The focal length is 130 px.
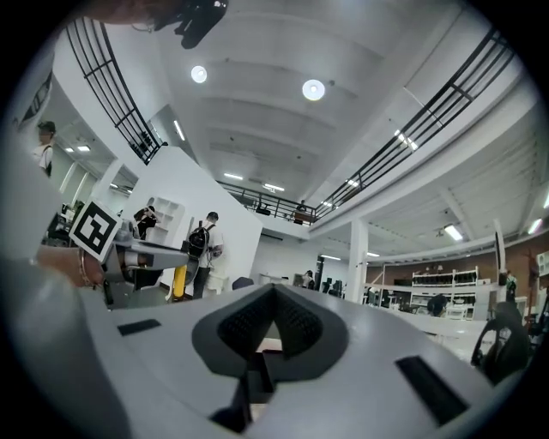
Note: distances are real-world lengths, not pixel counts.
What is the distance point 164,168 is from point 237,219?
2733 millimetres

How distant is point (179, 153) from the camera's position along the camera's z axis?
3071 mm

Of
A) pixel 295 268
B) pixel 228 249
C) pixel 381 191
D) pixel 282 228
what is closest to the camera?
pixel 381 191

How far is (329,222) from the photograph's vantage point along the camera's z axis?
3.39 m

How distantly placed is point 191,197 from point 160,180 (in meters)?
1.21

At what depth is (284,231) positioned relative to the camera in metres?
4.51

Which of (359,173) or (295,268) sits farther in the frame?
(295,268)

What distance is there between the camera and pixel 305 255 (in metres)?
5.87

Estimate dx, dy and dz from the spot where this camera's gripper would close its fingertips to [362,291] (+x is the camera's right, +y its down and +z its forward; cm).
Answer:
(149.2, 118.1, 171.2)

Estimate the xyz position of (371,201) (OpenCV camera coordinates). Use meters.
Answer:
(1.707, -0.334, 1.991)

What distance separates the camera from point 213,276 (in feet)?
6.70

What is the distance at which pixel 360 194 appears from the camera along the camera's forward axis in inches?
87.06

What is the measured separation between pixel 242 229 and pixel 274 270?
3274 millimetres

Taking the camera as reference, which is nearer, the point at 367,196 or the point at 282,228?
the point at 367,196

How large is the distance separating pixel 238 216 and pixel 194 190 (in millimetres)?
1318

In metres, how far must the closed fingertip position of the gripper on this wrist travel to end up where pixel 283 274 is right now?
5.79

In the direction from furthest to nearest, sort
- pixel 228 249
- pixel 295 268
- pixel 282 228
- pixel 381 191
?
1. pixel 295 268
2. pixel 282 228
3. pixel 228 249
4. pixel 381 191

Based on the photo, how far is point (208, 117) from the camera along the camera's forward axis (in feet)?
13.26

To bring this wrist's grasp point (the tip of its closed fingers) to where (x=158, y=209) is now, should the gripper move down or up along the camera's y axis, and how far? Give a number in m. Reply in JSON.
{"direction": "up", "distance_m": 0.312}

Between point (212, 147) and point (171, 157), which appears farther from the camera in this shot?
point (212, 147)

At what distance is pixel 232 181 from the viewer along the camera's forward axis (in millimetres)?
7980

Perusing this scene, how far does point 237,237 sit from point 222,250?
1.411 ft

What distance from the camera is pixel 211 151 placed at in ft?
19.35

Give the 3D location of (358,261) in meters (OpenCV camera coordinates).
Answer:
(1.431, 0.710, 1.986)

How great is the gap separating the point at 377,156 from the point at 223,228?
3.74 m

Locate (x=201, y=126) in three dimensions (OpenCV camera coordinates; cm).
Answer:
(-330.4, -414.5, 445.7)

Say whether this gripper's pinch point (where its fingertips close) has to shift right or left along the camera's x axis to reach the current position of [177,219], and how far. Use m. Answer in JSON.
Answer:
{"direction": "left", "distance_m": 2.222}
